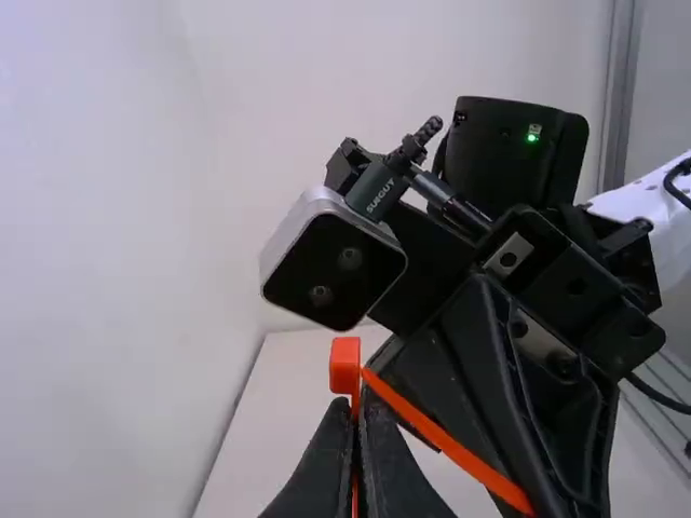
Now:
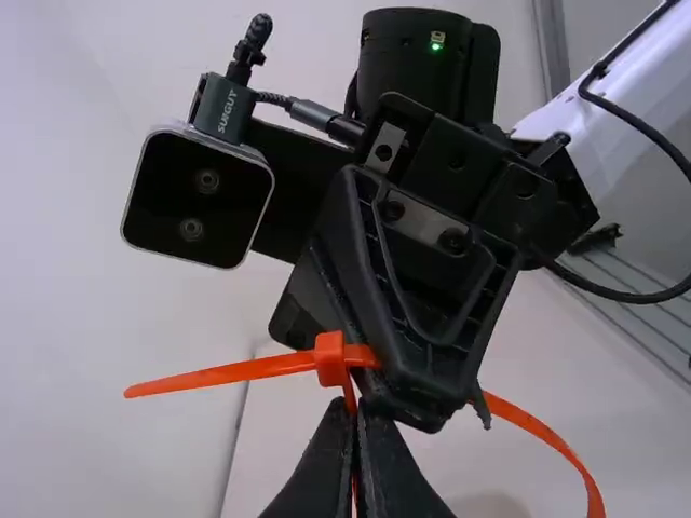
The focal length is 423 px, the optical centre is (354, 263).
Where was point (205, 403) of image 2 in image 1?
[213, 374]
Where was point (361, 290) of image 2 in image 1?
moved
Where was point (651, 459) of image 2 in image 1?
out of view
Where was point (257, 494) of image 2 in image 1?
[244, 471]
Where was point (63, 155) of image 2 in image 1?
[142, 118]
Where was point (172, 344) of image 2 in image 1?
[196, 313]
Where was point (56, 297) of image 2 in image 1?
[112, 247]
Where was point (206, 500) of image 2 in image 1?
[196, 465]
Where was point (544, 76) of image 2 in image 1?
[603, 139]
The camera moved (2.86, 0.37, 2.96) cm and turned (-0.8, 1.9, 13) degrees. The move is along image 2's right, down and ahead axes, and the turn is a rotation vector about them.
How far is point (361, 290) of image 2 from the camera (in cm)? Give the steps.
In image 1: it moved, so can't triangulate
Depth ≈ 11.4 cm
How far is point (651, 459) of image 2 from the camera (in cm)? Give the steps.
In image 1: out of view, so can't triangulate
Depth ≈ 48.6 cm
